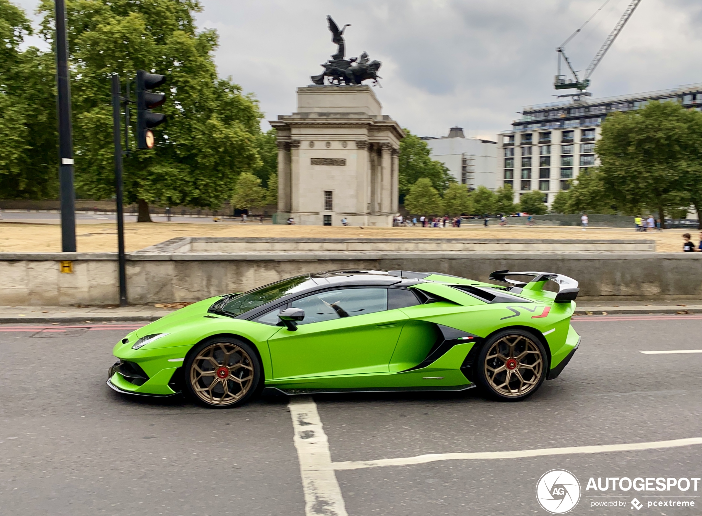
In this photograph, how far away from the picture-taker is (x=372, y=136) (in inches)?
2314

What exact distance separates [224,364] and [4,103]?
3462 centimetres

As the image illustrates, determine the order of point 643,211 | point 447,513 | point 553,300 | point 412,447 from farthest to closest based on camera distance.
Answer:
point 643,211
point 553,300
point 412,447
point 447,513

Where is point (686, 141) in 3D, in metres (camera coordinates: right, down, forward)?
(33.95, -11.75, 57.62)

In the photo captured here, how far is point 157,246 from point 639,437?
41.9 feet

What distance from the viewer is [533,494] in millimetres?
3811

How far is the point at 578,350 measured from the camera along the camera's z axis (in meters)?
8.08

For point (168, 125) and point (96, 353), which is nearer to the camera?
point (96, 353)

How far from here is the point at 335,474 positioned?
4062 mm

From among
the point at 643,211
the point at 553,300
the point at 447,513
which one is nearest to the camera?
the point at 447,513

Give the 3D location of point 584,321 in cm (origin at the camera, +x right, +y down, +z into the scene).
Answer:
(419, 114, 1023)

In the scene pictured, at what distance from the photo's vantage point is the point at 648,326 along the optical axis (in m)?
9.86

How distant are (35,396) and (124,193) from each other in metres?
34.7

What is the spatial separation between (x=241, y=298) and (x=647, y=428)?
4107 millimetres

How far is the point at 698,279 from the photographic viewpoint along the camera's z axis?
486 inches

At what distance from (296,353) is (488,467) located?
2.00m

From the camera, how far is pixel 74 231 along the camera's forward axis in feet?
37.7

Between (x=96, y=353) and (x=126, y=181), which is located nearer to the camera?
(x=96, y=353)

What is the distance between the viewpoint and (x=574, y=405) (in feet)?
18.5

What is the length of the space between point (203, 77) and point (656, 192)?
4680cm

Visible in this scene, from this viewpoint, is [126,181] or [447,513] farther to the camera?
[126,181]

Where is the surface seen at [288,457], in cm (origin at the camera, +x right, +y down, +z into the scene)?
(-48, 152, 433)

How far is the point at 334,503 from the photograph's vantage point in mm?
3631
